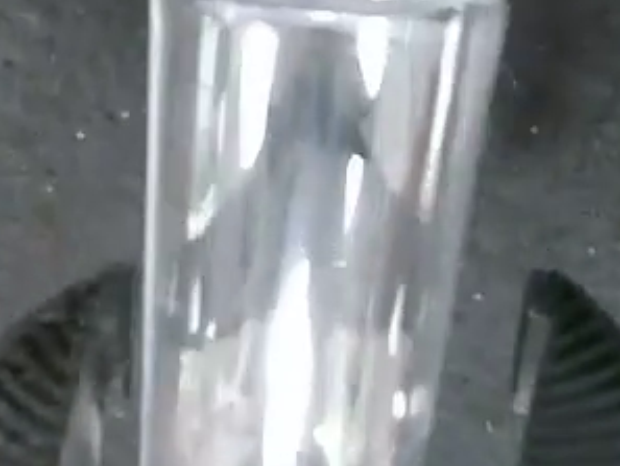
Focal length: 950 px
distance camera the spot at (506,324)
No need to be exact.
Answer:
The camera is separated from the spot at (506,324) by 0.15 meters.
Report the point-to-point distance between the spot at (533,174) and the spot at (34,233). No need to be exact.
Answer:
Measured point to point, the spot at (533,174) and the spot at (34,233) are 0.08 meters apart.
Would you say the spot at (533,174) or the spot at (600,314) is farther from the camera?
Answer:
Of the two, the spot at (533,174) and the spot at (600,314), the farther is the spot at (533,174).
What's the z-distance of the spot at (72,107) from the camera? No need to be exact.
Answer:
The spot at (72,107) lies at roughly 0.14 meters from the camera.
